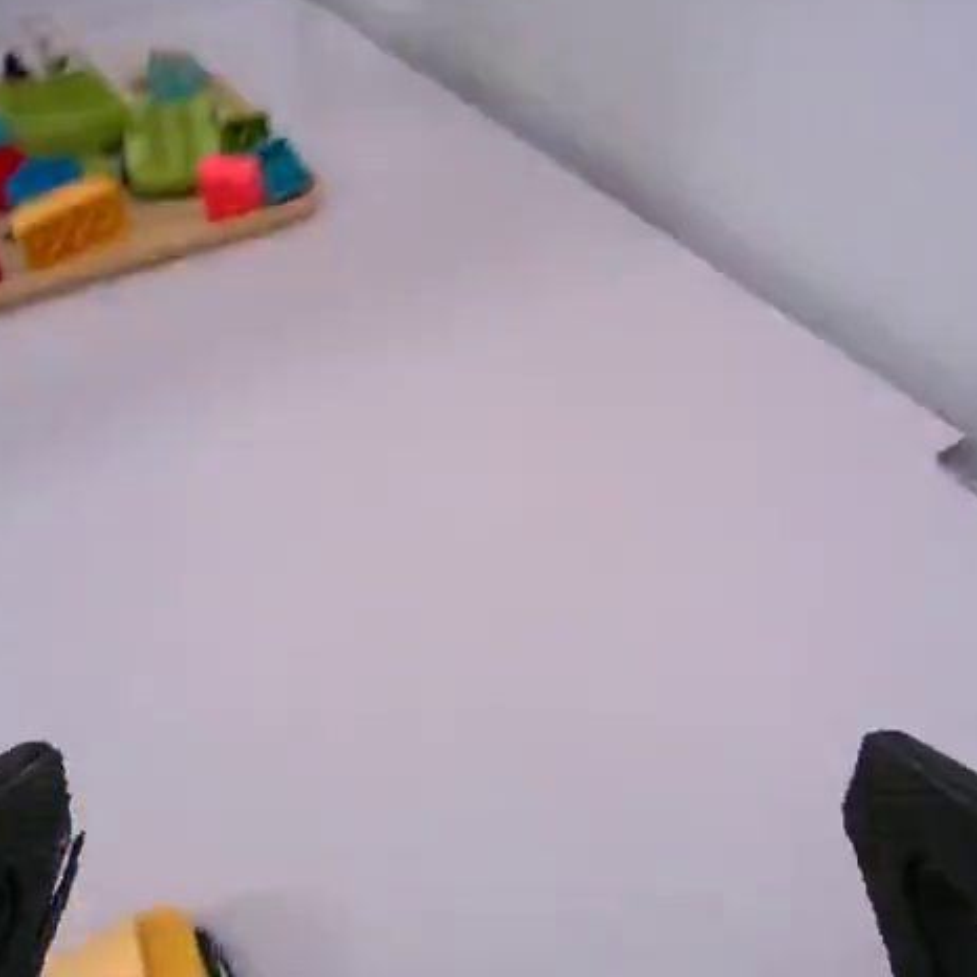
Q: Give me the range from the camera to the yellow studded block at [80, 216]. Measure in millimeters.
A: 446
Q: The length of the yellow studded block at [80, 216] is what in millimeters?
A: 60
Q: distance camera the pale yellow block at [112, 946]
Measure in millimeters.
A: 201
